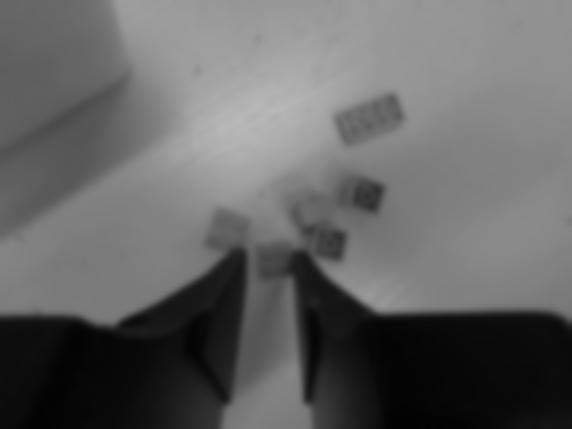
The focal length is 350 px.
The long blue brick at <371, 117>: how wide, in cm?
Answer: 1.7 centimetres
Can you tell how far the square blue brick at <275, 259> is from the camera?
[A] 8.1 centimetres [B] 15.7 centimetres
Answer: B
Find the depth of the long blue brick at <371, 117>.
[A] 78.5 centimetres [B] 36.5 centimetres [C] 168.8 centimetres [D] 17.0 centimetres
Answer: D
